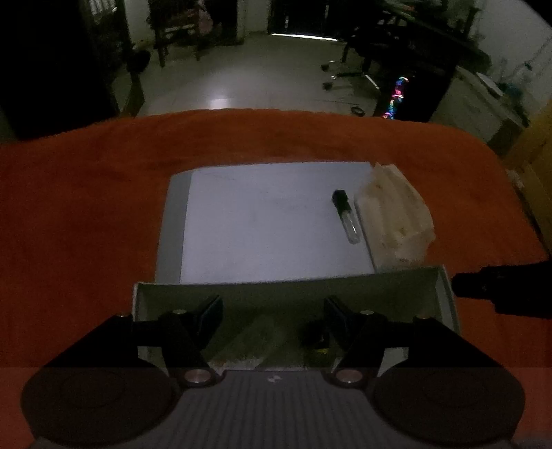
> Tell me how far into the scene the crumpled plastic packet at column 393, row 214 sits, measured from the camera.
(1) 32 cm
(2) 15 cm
(1) 32 cm
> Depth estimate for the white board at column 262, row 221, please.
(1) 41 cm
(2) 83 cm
(1) 41 cm
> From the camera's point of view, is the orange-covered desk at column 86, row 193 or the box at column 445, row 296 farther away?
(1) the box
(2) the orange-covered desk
(2) the orange-covered desk
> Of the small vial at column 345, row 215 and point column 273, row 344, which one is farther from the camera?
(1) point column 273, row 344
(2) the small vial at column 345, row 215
(2) the small vial at column 345, row 215
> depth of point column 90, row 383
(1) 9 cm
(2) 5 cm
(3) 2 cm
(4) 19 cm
(2) 5 cm
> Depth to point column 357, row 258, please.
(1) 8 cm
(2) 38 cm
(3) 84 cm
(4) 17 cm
(2) 38 cm
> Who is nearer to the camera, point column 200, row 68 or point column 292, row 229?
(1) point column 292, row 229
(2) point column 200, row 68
(1) point column 292, row 229
